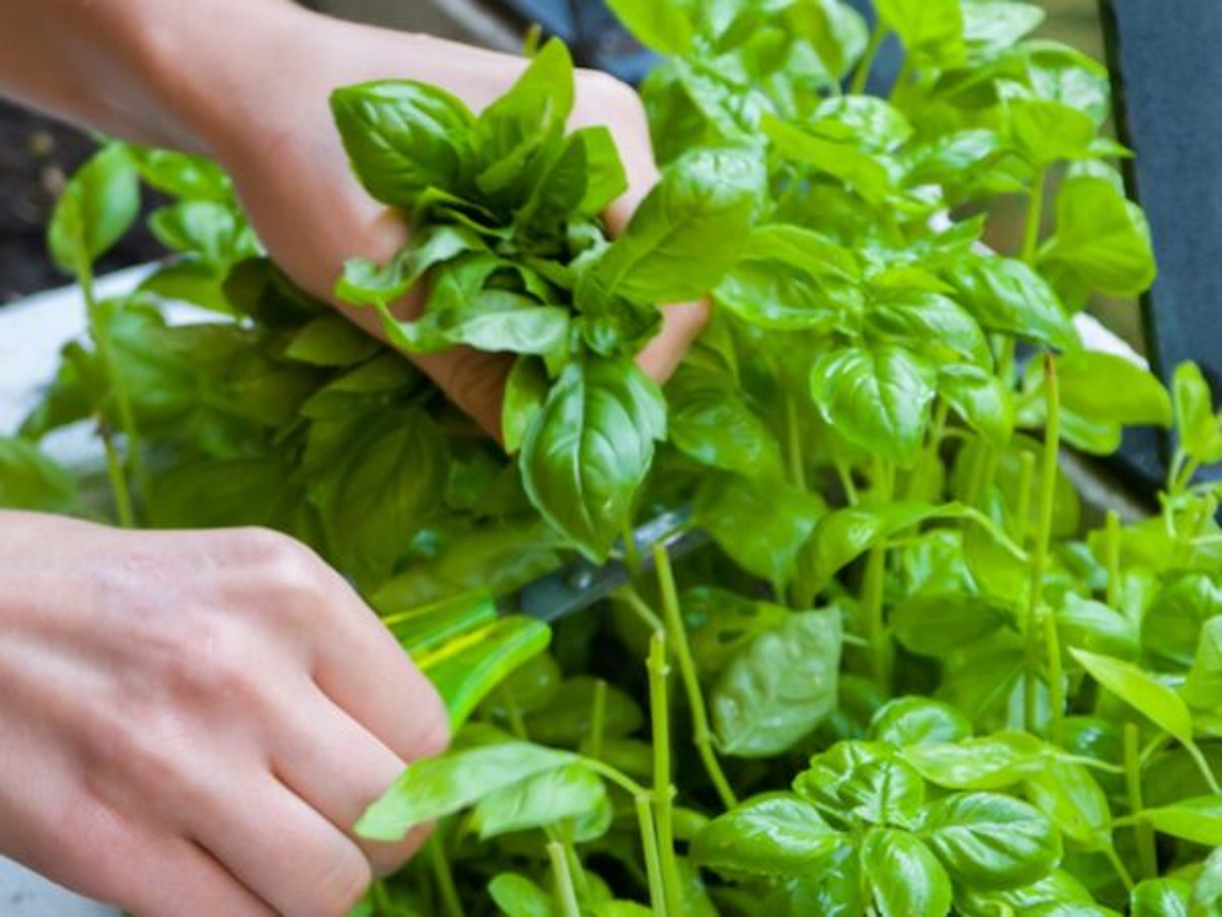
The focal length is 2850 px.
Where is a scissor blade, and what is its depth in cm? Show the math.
Location: (609, 573)
Edge pixels: (522, 612), (697, 528)
Size in the image = √((697 − 522)² + (612 − 528)²) = 194 px
True size ≈ 6.0 cm
Distance from the camera = focal length × true size / size in the image = 2850 × 6.0 / 194 = 88.1 cm
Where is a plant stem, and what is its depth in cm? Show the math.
Location: (1043, 538)
Edge pixels: (1027, 730), (1056, 363)
Size in the image = √((1056 − 1027)² + (730 − 363)²) = 368 px
True size ≈ 10.4 cm
Distance from the camera = focal length × true size / size in the image = 2850 × 10.4 / 368 = 80.5 cm
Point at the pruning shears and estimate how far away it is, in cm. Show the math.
Location: (522, 616)
Edge pixels: (420, 665), (701, 530)
Size in the image = √((701 − 420)² + (665 − 530)²) = 312 px
True size ≈ 9.0 cm
Distance from the camera = focal length × true size / size in the image = 2850 × 9.0 / 312 = 82.2 cm
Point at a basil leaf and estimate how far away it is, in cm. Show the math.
Location: (455, 785)
Edge pixels: (357, 824), (569, 752)
Size in the image = √((569 − 357)² + (824 − 752)²) = 224 px
True size ≈ 5.6 cm
Distance from the camera = focal length × true size / size in the image = 2850 × 5.6 / 224 = 71.2 cm
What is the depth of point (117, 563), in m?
0.762
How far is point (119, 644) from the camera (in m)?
0.747
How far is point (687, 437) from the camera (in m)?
0.847
